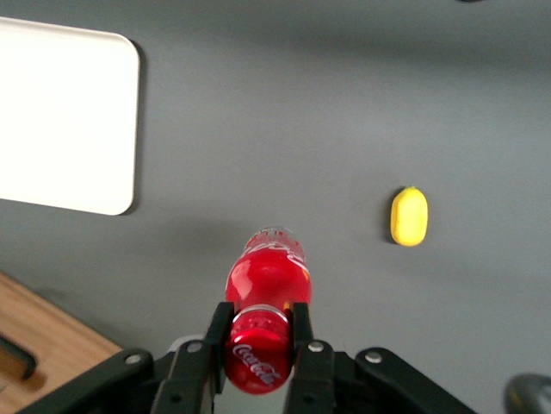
Camera-to-spot at pixel column 408, row 215 range?
Approximately 45.9 centimeters

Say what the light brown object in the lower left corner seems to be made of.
wood

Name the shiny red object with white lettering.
a Coca-Cola bottle

closer one? the coke bottle at pixel column 267, row 277 / the tray at pixel column 60, row 111
The coke bottle

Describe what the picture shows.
A black gripper is at a red Coca-Cola bottle over a grey surface, with a white rounded-corner tray, a small yellow object and part of a wooden item with a black handle nearby.

depth of the spot at column 190, row 37 relative to the spot at column 369, row 384, how much more
Approximately 37.4 centimeters

